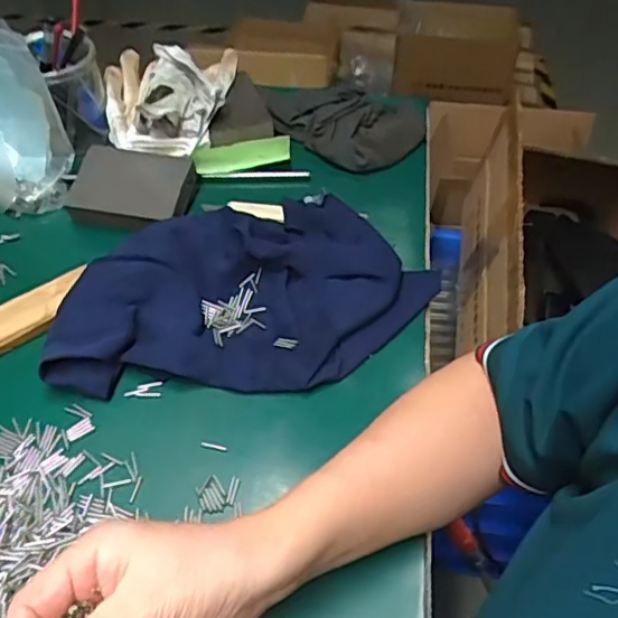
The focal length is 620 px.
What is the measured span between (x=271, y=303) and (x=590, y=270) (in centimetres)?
49.8

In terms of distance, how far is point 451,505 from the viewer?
35.8cm

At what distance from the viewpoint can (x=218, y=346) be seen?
46.3cm

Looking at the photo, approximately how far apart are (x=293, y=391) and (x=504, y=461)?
15.0cm

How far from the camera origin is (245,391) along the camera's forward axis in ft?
1.448

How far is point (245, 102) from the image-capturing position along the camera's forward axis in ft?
2.075

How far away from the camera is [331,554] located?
1.053 feet

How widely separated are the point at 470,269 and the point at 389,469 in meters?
0.493

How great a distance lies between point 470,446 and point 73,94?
0.489 metres

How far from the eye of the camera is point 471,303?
72.7cm

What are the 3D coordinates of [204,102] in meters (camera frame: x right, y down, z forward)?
(-0.100, -0.197, 0.593)

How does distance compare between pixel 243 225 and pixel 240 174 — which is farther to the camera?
pixel 240 174

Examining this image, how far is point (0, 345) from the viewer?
45.9 cm

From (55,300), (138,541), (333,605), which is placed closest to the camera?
(138,541)

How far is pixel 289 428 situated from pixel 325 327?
0.269 feet

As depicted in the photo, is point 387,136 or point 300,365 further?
point 387,136

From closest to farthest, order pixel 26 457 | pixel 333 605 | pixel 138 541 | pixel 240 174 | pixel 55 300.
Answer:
1. pixel 138 541
2. pixel 333 605
3. pixel 26 457
4. pixel 55 300
5. pixel 240 174

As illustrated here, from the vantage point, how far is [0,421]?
16.81 inches

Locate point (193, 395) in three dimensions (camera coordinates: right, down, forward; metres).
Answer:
(-0.082, 0.062, 0.442)

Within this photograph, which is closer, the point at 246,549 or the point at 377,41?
the point at 246,549

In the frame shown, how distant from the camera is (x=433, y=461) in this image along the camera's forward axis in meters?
0.348

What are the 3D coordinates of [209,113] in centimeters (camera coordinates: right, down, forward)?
(-9.5, -18.7, 59.6)

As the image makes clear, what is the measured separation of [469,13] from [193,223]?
1250 mm
